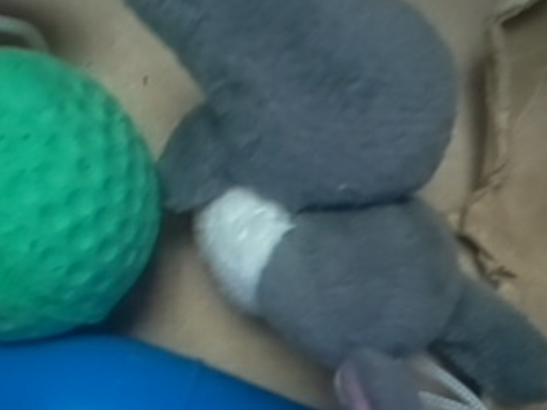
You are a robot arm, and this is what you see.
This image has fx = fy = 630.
Where in the image do you see the green ball, and how far from the camera (in centimetres)? If something is missing from the image, reply "NOT_FOUND". (6, 193), 8 centimetres
Locate a grey plush toy with one point. If something is missing from the image, reply "NOT_FOUND". (309, 130)
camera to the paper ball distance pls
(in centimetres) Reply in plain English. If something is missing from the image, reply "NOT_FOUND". NOT_FOUND
Camera-to-point at (103, 214) range? (in centimetres) Reply in plain English. The distance from the camera to the point at (103, 214) comes out to 8 centimetres.
